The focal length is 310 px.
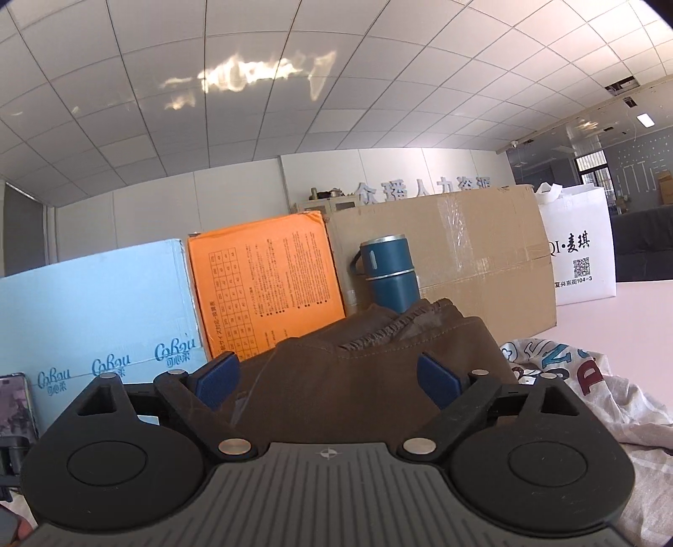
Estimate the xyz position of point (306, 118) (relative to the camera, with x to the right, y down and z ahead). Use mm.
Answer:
(-205, -1814, 3199)

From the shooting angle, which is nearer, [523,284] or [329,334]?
[329,334]

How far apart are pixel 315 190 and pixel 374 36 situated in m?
2.256

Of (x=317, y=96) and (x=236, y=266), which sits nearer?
(x=236, y=266)

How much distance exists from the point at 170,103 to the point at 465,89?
3.109 meters

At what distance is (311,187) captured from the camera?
163.48 inches

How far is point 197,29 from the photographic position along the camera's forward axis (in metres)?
1.451

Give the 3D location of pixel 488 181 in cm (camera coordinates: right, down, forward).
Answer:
(306.8, -185.3, 510.3)

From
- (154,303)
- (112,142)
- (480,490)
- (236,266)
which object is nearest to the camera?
(480,490)

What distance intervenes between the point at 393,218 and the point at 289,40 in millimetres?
2210

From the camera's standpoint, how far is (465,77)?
259.6 centimetres

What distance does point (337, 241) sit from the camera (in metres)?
0.459

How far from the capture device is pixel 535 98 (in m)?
2.956

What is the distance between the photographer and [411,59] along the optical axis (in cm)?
227.8

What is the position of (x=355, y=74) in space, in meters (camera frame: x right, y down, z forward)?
(0.288, -1.918, 2.470)

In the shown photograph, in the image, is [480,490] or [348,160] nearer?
[480,490]

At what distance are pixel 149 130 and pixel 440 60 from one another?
289.8 cm

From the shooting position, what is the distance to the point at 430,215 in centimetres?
47.3

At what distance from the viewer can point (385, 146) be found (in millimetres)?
4458

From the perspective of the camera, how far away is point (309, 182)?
415.8 centimetres

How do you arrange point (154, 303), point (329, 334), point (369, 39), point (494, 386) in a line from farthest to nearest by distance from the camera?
point (369, 39)
point (154, 303)
point (329, 334)
point (494, 386)

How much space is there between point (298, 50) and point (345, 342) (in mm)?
2555

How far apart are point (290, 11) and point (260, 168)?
262.4 cm
